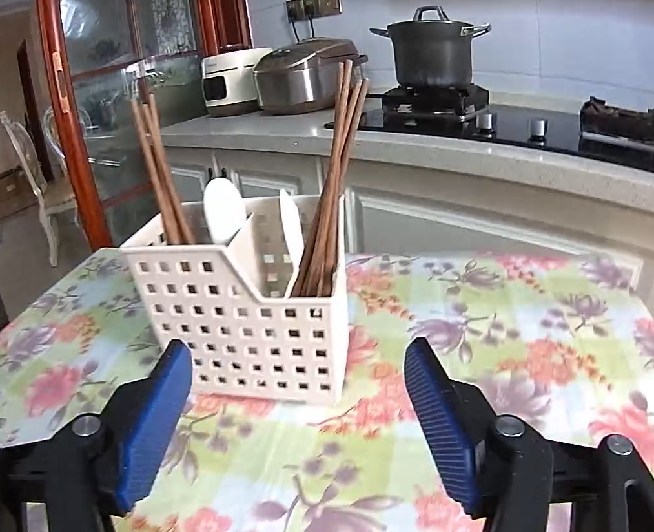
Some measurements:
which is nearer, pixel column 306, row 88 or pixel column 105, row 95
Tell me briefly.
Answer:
Pixel column 306, row 88 is in front.
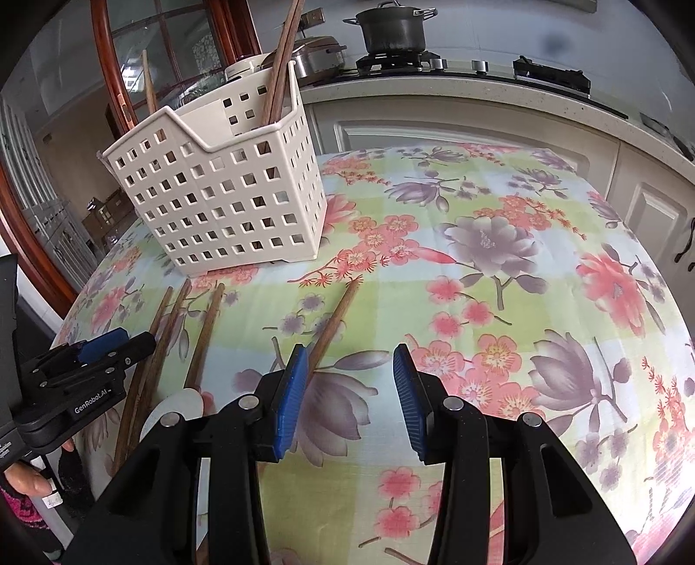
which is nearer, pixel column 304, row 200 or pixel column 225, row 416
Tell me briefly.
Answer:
Pixel column 225, row 416 is in front.
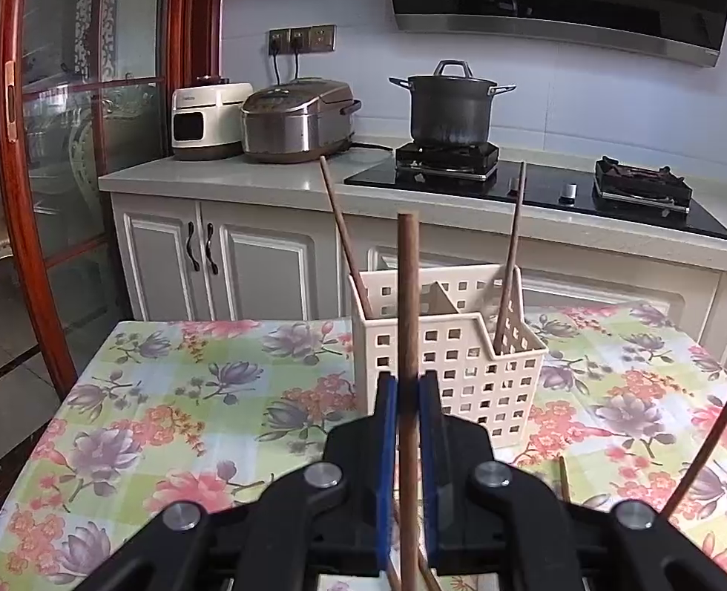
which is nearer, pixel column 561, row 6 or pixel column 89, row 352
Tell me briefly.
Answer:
Pixel column 561, row 6 is in front.
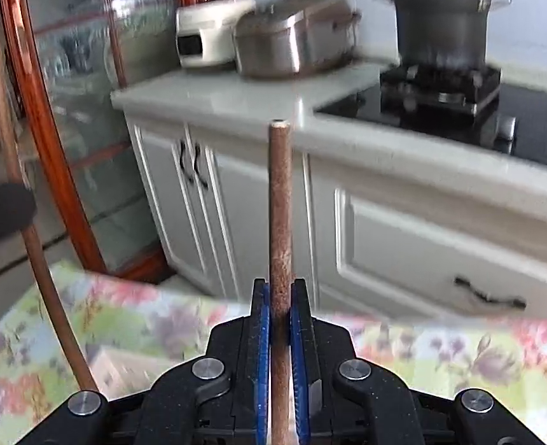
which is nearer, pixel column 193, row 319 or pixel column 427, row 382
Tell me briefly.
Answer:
Pixel column 427, row 382 is in front.
